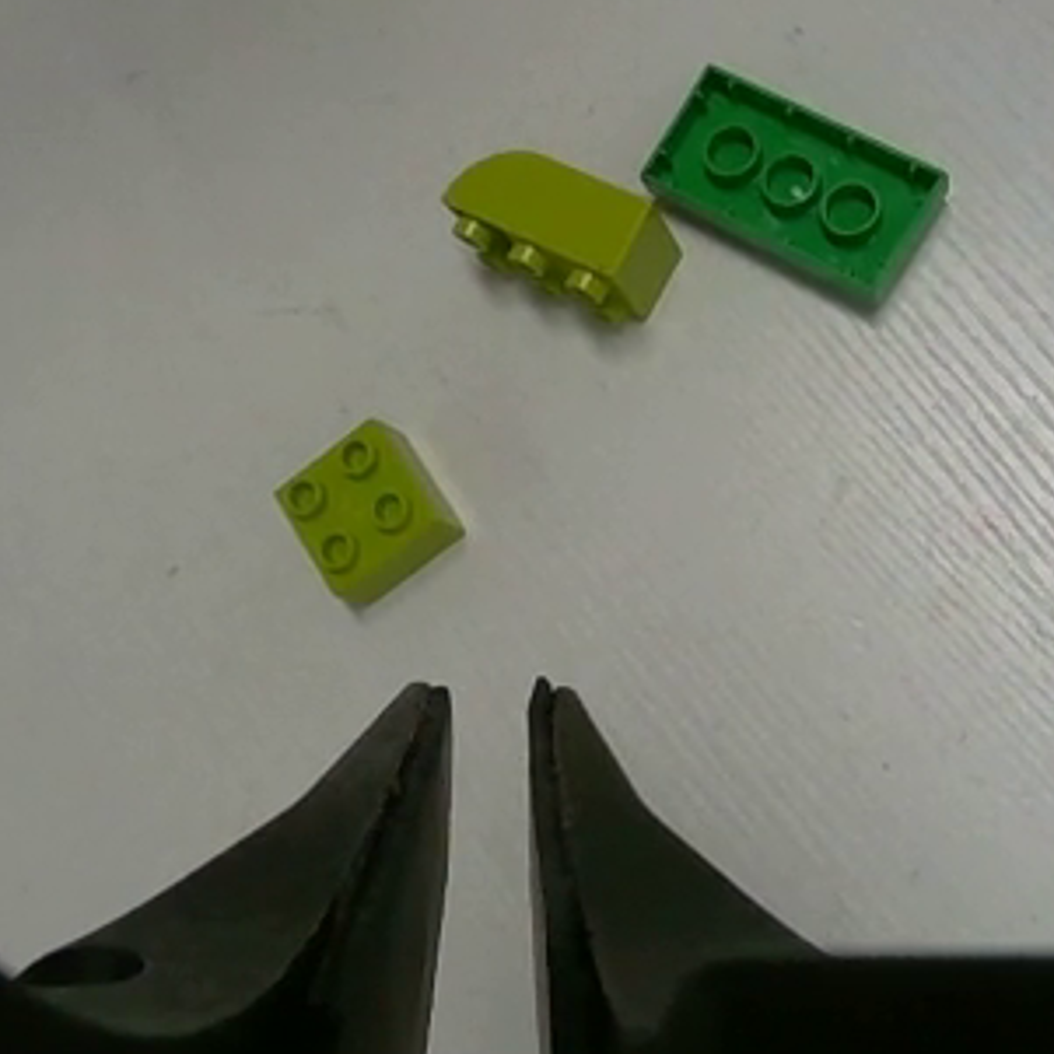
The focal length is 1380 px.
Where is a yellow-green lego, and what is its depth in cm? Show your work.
Pixel: (597, 246)
Edge pixels: (460, 178), (668, 279)
Span in pixels = sqrt((668 - 460)^2 + (279 - 178)^2) = 231 px
True span ≈ 5.3 cm
Distance from the camera = focal length * true span / span in pixels = 1380 * 5.3 / 231 = 31.7 cm
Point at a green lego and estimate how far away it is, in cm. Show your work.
Pixel: (838, 204)
Edge pixels: (762, 250), (826, 121)
Span in pixels = sqrt((826 - 762)^2 + (250 - 121)^2) = 144 px
True span ≈ 3.4 cm
Distance from the camera = focal length * true span / span in pixels = 1380 * 3.4 / 144 = 32.6 cm
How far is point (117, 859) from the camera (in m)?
0.352
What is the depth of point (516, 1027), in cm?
31.4
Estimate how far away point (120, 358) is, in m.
0.376
